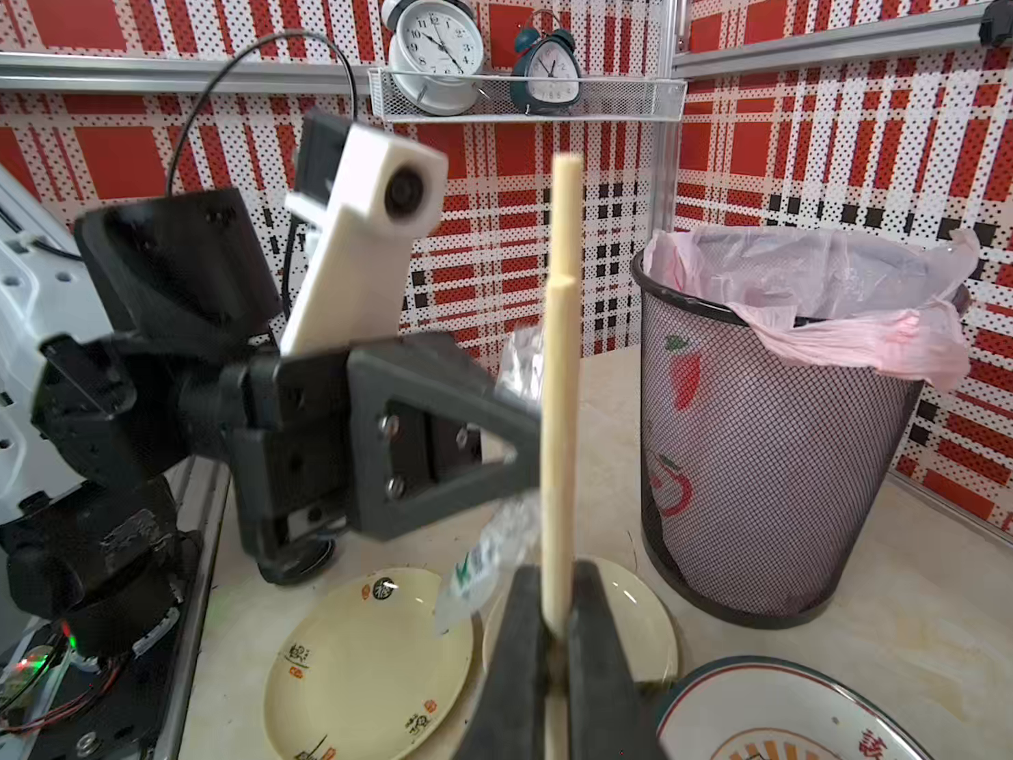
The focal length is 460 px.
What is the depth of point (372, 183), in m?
0.161
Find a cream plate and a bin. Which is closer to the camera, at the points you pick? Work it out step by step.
Cream plate: at (366, 679), depth ~ 35.3 cm
Bin: at (772, 439), depth ~ 32.1 cm
Compare the depths: 32.1 < 35.3
Closer: bin
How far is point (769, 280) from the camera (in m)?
0.456
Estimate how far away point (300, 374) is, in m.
0.153
